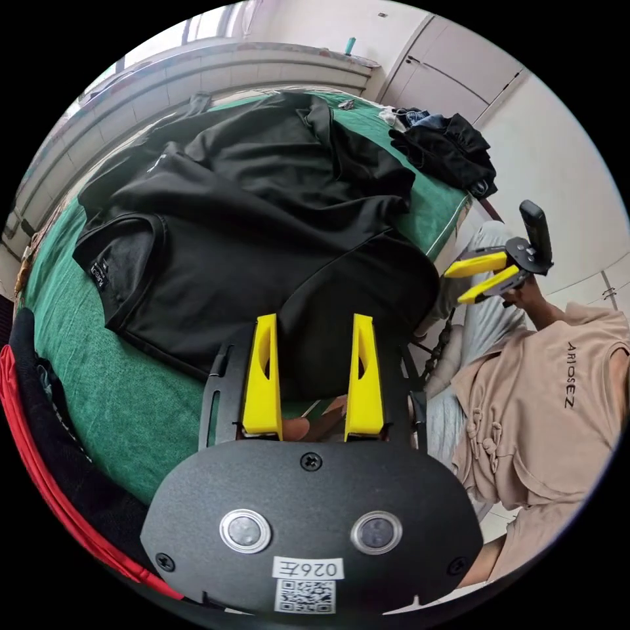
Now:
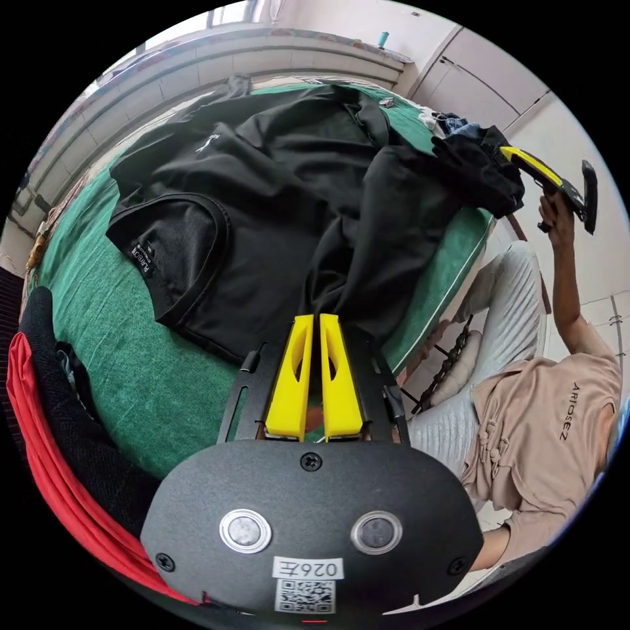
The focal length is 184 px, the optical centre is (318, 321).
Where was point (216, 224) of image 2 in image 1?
moved
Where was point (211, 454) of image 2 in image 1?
on the gripper
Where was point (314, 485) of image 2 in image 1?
on the gripper
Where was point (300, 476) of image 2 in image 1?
on the gripper
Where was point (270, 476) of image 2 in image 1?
on the gripper
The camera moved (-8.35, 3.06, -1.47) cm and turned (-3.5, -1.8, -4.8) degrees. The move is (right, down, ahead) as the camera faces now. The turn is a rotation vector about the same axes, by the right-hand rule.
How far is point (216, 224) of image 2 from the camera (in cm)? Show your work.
Same point in image 1: it moved, so can't triangulate
Estimated depth: about 18.0 cm
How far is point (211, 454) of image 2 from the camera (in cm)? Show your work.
Same point in image 1: it moves with the camera, so can't triangulate
Estimated depth: about 4.5 cm
